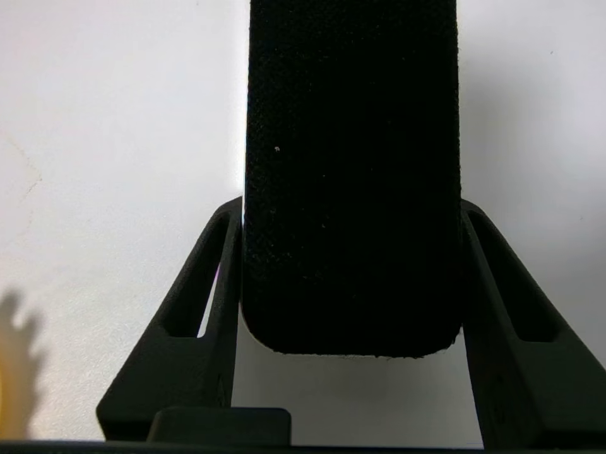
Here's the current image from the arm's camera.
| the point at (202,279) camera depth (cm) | 10.0 |
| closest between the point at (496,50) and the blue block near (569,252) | Not in frame |
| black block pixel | (351,158) |
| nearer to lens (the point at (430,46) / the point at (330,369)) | point at (430,46) |
